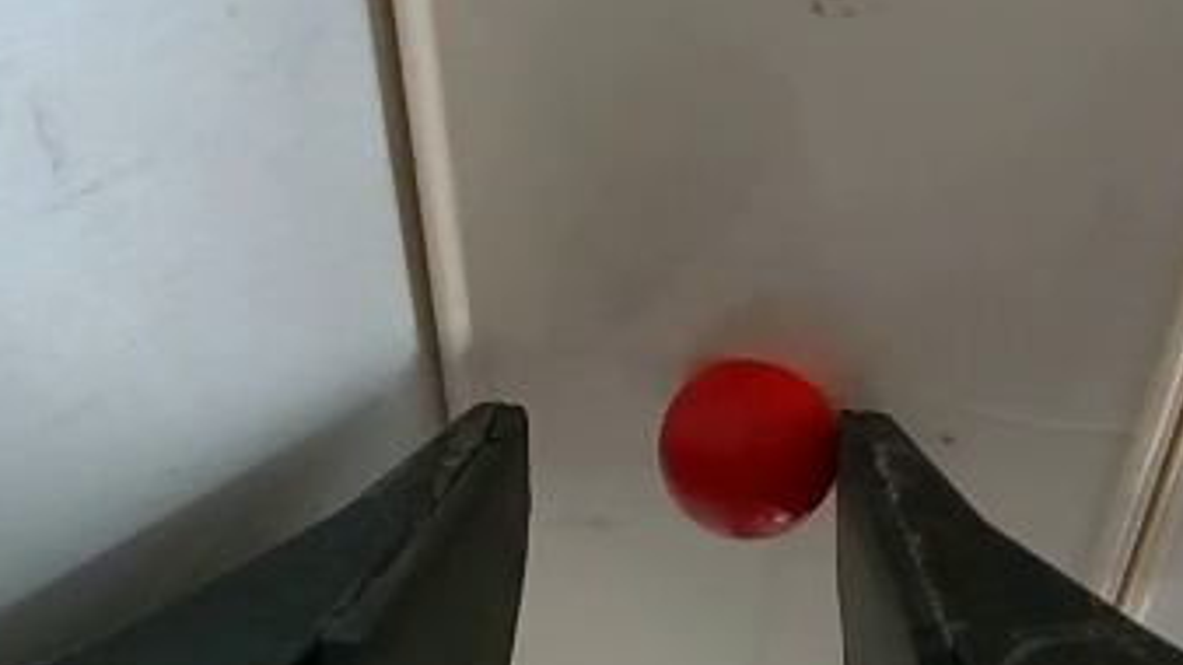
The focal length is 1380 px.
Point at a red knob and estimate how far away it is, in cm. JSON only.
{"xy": [747, 435], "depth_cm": 13.6}
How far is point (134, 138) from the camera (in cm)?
9.3
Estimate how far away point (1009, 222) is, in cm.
12.3
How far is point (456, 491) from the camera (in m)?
0.12
